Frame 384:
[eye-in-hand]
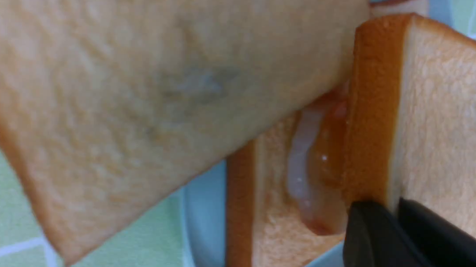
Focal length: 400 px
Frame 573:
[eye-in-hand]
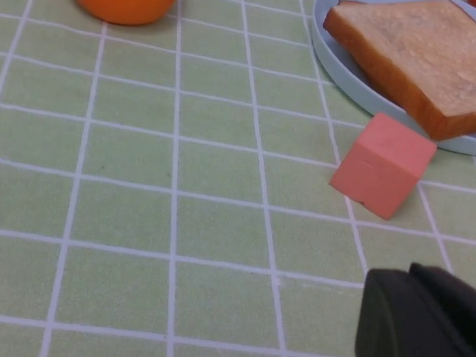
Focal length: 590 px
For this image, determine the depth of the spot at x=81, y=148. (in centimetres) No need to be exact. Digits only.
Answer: 28
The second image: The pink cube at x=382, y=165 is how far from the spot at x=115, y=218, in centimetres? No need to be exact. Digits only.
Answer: 13
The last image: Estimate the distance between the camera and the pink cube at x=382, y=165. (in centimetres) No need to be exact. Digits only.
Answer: 30
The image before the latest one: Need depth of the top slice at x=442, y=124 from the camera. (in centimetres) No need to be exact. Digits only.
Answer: 12
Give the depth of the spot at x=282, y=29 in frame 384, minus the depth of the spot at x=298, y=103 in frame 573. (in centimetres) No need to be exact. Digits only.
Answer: -23
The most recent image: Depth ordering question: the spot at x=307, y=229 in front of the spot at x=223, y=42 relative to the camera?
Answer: Yes
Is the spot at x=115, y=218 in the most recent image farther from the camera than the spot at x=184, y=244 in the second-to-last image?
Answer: Yes
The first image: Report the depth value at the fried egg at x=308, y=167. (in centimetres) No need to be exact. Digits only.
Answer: 15
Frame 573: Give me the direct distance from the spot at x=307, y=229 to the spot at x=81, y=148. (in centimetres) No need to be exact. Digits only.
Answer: 12
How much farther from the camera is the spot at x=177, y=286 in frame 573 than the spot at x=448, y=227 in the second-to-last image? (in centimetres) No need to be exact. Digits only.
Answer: 15
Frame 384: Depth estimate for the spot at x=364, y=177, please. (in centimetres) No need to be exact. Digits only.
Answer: 11
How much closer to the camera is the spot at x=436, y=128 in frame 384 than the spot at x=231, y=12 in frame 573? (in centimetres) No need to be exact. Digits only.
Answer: 29
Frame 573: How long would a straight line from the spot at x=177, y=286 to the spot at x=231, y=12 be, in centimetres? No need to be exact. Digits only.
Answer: 23
